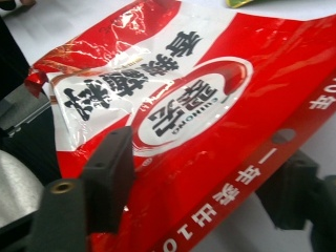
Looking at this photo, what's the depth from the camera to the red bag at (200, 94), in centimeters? 12.5 centimeters
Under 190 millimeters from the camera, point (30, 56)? nope
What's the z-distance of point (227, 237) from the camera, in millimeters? 107 millimeters
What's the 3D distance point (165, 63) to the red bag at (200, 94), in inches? 2.3 inches
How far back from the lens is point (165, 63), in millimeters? 171 millimeters
